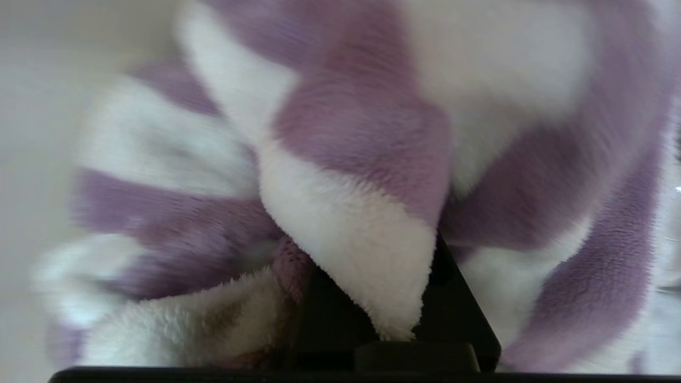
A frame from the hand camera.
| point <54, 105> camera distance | 12.9 cm |
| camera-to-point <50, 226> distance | 13.8 cm |
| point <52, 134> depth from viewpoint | 13.3 cm |
